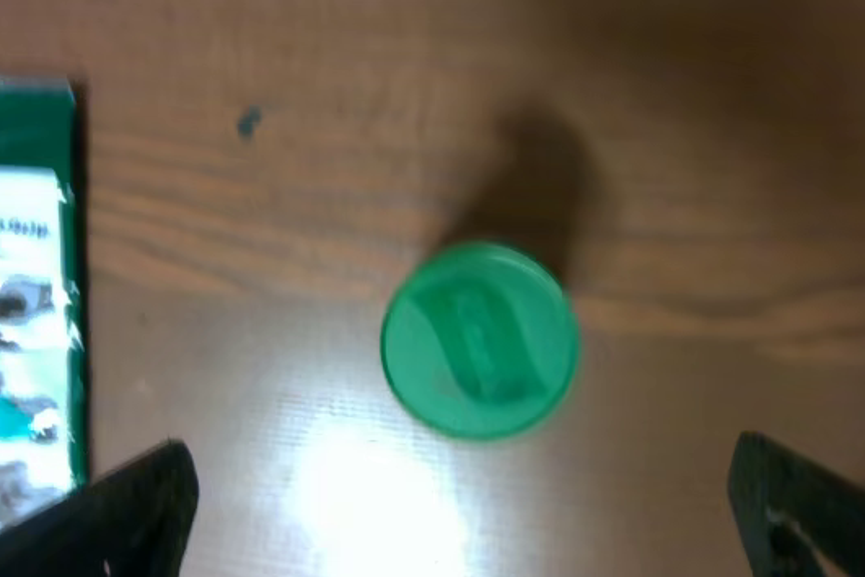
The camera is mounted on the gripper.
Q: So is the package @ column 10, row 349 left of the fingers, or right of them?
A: Left
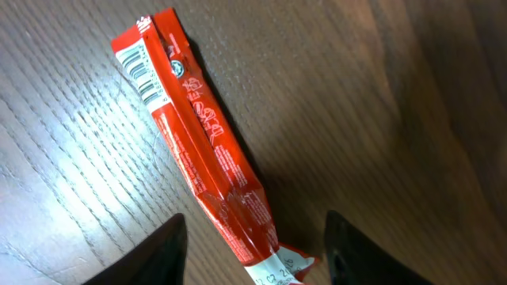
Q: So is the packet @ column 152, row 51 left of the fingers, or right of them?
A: Left
